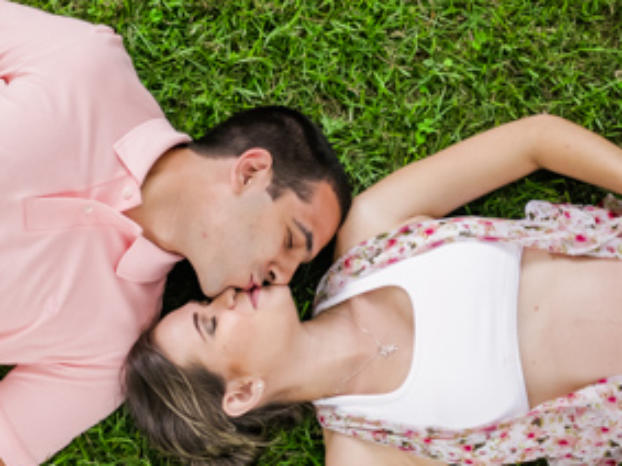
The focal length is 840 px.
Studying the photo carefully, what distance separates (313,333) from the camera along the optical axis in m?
3.08

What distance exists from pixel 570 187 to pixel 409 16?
102 centimetres

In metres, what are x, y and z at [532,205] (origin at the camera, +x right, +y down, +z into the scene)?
(0.89, -0.11, 3.48)

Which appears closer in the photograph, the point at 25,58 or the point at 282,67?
the point at 25,58

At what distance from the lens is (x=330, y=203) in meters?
3.08

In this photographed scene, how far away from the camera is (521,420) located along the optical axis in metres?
3.14

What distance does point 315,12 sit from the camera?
3.70 meters

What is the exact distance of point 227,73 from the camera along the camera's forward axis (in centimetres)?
365

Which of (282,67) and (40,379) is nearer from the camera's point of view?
(40,379)

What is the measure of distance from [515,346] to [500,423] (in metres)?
0.29

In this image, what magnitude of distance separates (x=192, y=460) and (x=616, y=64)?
2464mm

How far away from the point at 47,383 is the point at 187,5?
1.73m

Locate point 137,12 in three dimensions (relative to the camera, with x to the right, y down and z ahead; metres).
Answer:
(-0.76, -0.96, 3.64)

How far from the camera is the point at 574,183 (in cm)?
375

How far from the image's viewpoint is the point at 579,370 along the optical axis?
3.11 m

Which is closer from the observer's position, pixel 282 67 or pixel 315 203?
pixel 315 203

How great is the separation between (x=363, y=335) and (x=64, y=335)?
1.10 m

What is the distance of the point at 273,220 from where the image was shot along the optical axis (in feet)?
9.62

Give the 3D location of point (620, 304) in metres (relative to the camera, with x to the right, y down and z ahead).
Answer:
(1.11, 0.26, 3.11)

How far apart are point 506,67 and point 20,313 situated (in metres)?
2.28

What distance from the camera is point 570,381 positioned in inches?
123
